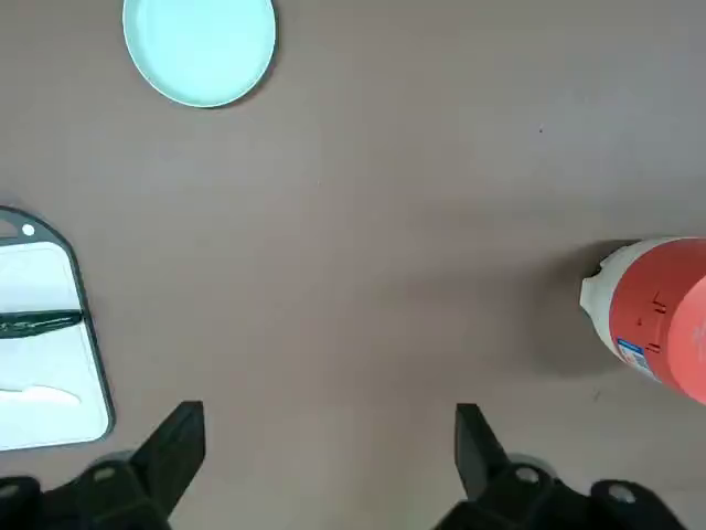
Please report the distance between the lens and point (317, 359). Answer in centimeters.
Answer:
Around 59.4 cm.
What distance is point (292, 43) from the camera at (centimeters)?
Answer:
Around 51.4 cm.
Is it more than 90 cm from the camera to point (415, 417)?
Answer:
No.
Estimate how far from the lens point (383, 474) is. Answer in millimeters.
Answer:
Around 631 mm.
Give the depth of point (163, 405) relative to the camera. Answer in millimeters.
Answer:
Around 606 mm.
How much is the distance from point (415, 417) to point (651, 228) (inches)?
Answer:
Around 16.1 in.
